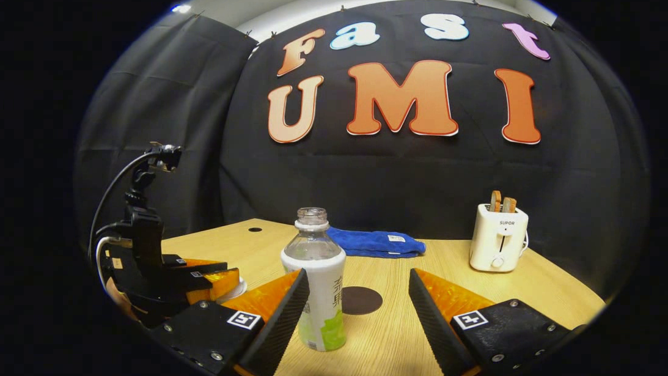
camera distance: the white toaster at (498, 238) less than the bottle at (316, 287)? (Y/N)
N
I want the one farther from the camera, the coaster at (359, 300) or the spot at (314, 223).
The coaster at (359, 300)
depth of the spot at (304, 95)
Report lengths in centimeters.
Approximately 70.2 cm
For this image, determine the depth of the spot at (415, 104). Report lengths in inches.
Approximately 19.9 in
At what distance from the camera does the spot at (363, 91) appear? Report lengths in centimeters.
Approximately 58.1 cm
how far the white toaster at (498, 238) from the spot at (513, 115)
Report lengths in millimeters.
Approximately 422 mm
